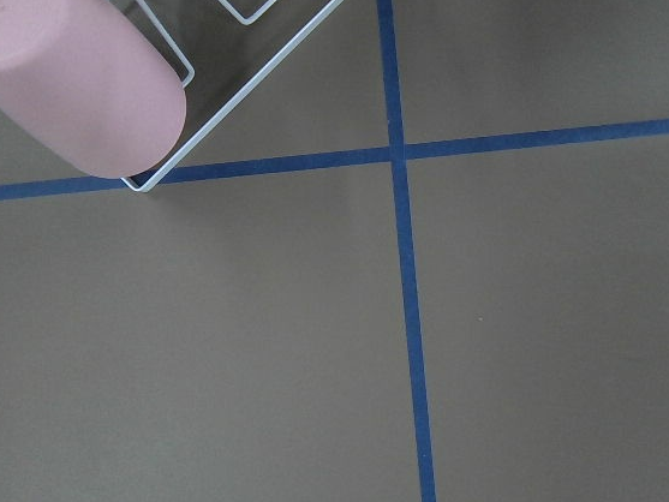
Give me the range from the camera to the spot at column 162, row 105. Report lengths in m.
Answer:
Approximately 0.287 meters.
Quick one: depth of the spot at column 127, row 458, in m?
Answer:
It's about 0.389 meters away.
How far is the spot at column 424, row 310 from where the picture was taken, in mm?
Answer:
Roughly 378 millimeters from the viewpoint.
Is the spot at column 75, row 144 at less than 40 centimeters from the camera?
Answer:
yes
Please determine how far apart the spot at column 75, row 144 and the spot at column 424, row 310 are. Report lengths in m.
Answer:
It's about 0.235 meters.
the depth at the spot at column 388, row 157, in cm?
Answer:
I'd estimate 37.1 centimeters.
